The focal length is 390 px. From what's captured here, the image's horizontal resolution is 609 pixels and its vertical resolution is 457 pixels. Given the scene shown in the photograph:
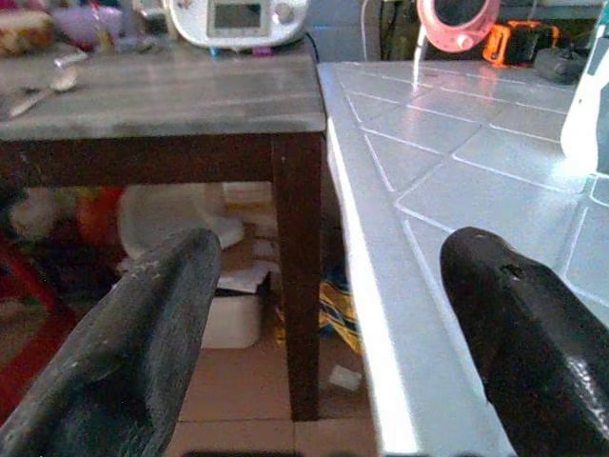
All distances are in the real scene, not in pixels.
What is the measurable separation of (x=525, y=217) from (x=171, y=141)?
0.363 metres

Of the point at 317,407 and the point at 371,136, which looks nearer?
the point at 371,136

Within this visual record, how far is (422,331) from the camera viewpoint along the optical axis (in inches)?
6.81

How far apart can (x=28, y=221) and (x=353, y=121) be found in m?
0.956

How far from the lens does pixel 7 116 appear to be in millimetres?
445

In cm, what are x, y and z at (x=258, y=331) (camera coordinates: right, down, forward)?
(-13.4, 27.6, 103.2)

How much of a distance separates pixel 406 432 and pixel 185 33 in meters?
0.775

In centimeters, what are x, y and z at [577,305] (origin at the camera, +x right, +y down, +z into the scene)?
(4.6, 1.3, 6.6)

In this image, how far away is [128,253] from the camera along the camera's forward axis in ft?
2.947

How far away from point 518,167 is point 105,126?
0.417 meters

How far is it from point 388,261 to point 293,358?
57.5 centimetres

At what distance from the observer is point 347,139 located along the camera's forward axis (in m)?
0.372

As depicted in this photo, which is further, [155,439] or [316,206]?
[316,206]

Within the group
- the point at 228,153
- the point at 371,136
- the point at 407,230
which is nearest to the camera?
the point at 407,230

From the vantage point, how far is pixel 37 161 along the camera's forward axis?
44.8 centimetres

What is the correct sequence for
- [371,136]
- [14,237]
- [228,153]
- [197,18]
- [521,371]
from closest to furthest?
[521,371]
[371,136]
[228,153]
[197,18]
[14,237]

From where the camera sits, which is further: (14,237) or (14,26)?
(14,237)

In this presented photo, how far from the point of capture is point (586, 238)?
0.235 metres

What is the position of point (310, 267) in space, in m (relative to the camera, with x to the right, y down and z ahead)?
(0.003, 0.059, 0.591)

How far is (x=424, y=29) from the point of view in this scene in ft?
2.211

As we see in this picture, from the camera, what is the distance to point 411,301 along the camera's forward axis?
0.189 meters

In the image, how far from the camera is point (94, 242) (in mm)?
1043

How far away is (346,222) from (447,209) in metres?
0.070
